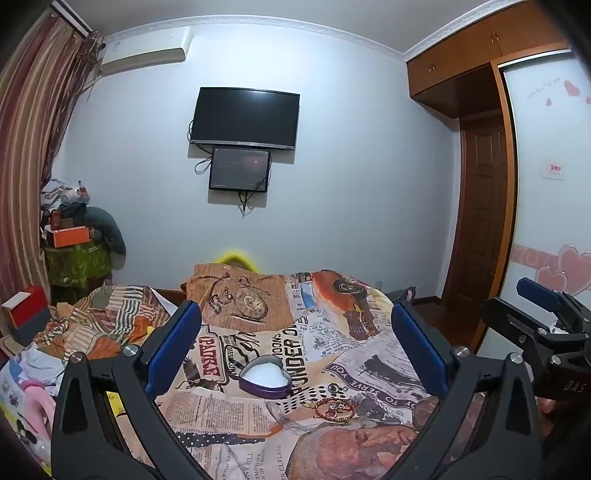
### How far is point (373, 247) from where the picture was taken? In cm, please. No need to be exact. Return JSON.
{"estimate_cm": 184}

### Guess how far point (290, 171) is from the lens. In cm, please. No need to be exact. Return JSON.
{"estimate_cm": 158}

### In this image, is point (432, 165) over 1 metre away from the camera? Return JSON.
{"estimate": true}

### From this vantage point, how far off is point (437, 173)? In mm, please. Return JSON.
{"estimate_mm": 1863}

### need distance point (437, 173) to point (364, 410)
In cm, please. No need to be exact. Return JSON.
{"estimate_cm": 224}

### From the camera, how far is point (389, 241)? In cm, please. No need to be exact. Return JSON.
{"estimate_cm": 186}

